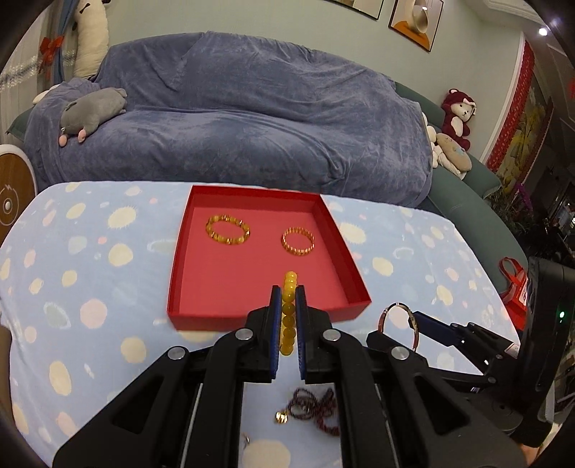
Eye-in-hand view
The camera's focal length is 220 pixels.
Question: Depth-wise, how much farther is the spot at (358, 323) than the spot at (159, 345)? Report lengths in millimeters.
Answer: Subtracting the depth of the spot at (159, 345) from that of the spot at (358, 323) gives 86 millimeters.

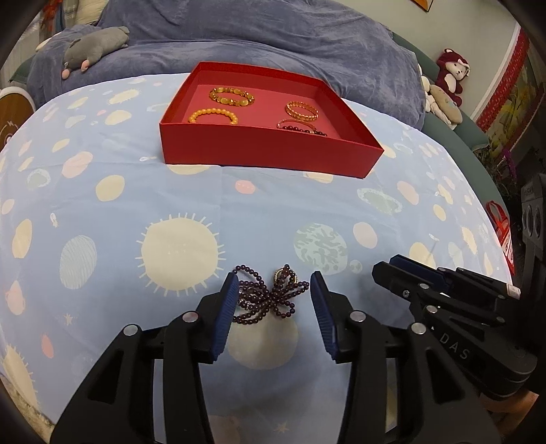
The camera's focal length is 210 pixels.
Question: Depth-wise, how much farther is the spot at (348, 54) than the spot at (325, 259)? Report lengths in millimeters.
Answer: Subtracting the depth of the spot at (325, 259) from that of the spot at (348, 54) gives 725 millimeters.

